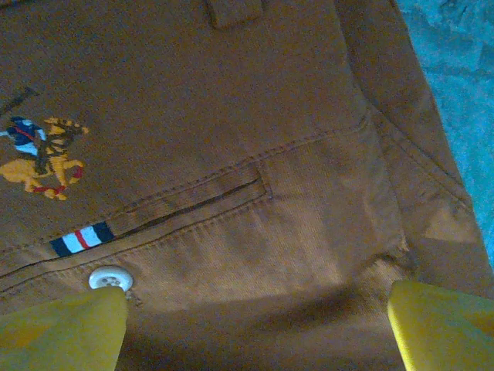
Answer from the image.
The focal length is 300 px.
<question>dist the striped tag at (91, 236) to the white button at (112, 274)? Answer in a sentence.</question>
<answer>They're about 2 cm apart.</answer>
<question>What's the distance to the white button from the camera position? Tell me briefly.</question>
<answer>About 13 cm.</answer>
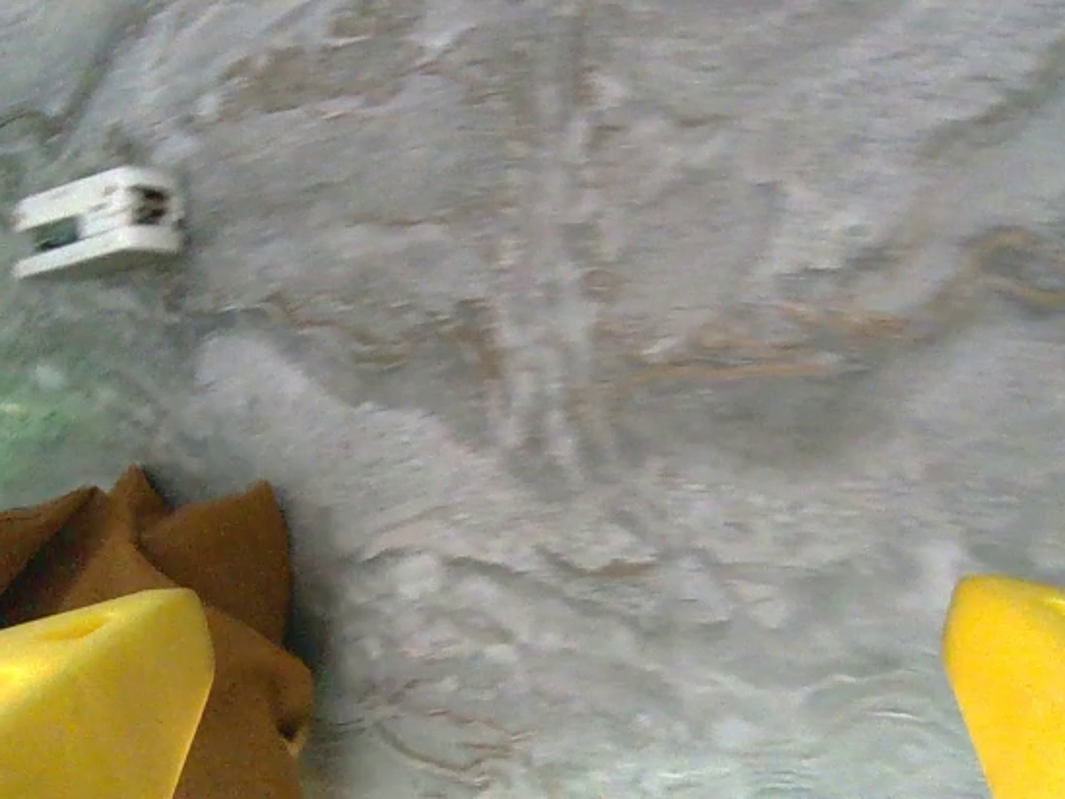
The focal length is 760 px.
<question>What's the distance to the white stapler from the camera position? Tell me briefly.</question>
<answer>About 32 cm.</answer>
